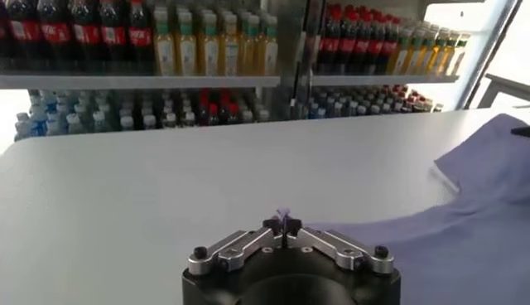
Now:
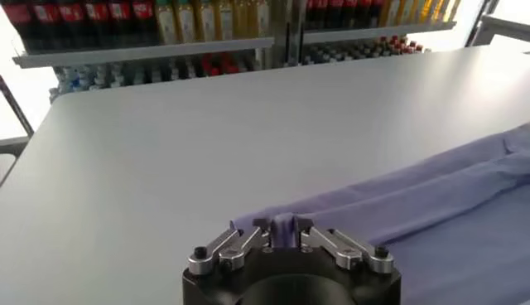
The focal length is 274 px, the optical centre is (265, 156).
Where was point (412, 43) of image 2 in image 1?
[414, 92]
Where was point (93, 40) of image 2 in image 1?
[78, 64]
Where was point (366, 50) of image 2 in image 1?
[369, 96]
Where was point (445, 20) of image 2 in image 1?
[448, 73]
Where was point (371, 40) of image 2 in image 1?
[374, 86]
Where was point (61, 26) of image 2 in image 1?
[42, 46]
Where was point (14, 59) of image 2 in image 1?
out of view
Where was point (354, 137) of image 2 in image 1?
[416, 232]
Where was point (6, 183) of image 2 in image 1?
out of view
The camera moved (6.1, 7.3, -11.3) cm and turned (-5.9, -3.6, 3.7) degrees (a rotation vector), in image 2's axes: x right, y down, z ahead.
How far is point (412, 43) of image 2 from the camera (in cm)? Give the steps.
Same point in image 1: (414, 92)
Lens distortion: small
With the camera's turn undone = (414, 92) rotated by (5.9, 3.6, -3.7) degrees = (437, 47)
Disparity in x = 437 − 412 = 25 px
Pixels from centre = 437 − 265 = 172 px
Depth = (focal length × move right − pixels from centre × move ahead) / disparity = (274 × 6.1 − 172 × (-11.3)) / 25 = (1671.4 − (-1943.6)) / 25 = 3615 / 25 = 144.6 cm
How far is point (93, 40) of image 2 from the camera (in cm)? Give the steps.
Same point in image 1: (78, 64)
Lens distortion: small
With the camera's turn undone = (78, 64) rotated by (5.9, 3.6, -3.7) degrees = (89, 48)
Disparity in y = 48 − 40 = 8 px, too small to triangulate
Depth by eye ≈ 92.9 cm
